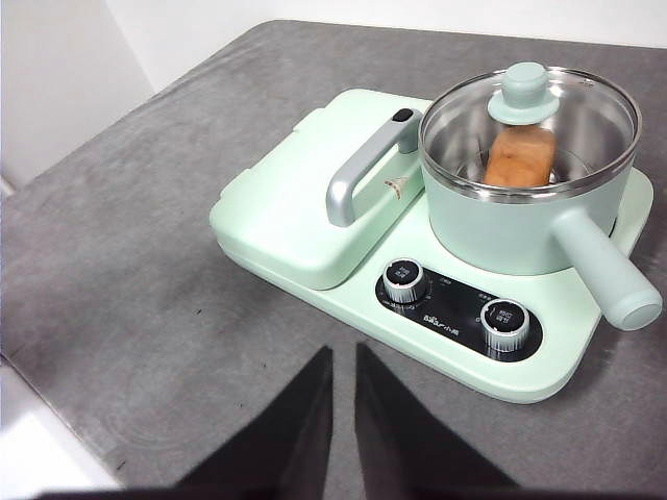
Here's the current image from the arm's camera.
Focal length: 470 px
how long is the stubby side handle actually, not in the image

8.5 centimetres

